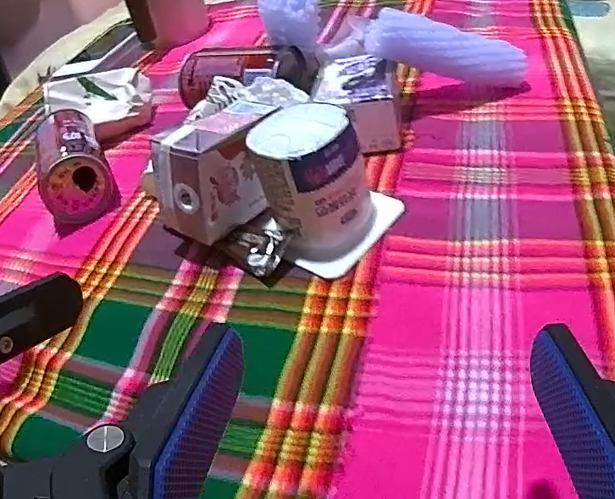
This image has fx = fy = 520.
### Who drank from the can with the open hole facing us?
can't tell from the photo

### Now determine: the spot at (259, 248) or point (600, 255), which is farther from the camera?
The spot at (259, 248).

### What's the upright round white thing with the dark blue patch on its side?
a cup-shaped container

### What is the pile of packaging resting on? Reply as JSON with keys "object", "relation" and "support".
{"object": "pile of packaging", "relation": "on", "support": "plaid cloth"}

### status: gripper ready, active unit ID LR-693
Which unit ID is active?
LR-693

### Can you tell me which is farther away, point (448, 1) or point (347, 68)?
Point (448, 1).

